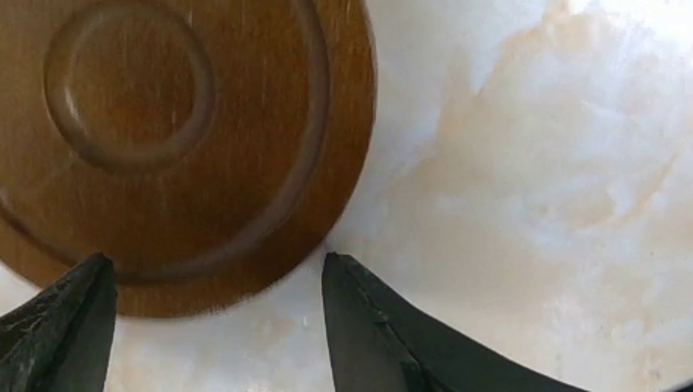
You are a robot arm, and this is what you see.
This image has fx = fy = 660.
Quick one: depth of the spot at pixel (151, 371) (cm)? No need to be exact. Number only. 17
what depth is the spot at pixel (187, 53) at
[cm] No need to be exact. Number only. 14
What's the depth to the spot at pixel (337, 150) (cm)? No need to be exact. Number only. 14
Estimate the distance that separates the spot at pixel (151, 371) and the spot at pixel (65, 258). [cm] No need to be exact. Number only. 4
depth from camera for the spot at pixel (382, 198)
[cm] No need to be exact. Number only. 15
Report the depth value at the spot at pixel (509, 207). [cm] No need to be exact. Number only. 15
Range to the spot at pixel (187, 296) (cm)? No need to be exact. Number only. 16
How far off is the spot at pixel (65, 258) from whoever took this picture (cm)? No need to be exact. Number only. 16
